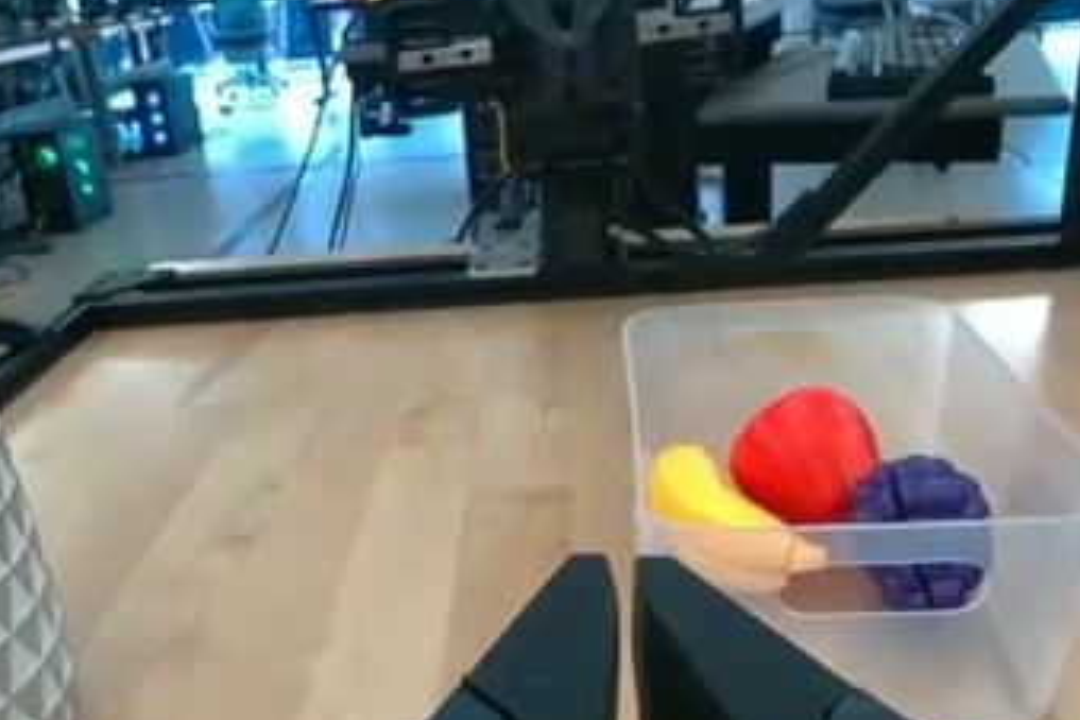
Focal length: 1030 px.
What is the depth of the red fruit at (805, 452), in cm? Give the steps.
Physical size: about 5.0 cm
Endpoints: (752, 420), (856, 483)
Apparent size = sqrt((856 - 752)^2 + (483 - 420)^2) = 122 px
Distance from the camera = focal length * physical size / apparent size = 1030 * 5.0 / 122 = 42.2 cm
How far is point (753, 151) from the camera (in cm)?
109.1
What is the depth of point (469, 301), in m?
0.764
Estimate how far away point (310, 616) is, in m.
0.415
